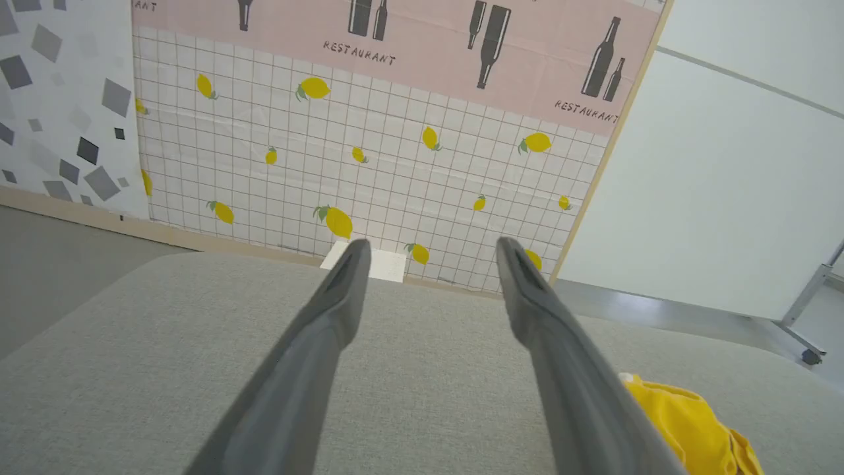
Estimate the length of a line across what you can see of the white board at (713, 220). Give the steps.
True size ≈ 76.8 cm
Edge pixels: (684, 301), (761, 89)
Size in pixels = √((761 − 684)² + (301 − 89)²) = 226 px
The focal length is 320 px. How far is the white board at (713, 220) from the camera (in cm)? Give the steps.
Depth = focal length × true size ÷ size in pixels = 320 × 76.8 ÷ 226 = 108.7 cm
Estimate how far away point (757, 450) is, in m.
0.30
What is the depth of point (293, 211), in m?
0.93
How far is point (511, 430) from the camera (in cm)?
27.3
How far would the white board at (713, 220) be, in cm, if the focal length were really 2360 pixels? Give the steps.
Depth = focal length × true size ÷ size in pixels = 2360 × 76.8 ÷ 226 = 802.0 cm
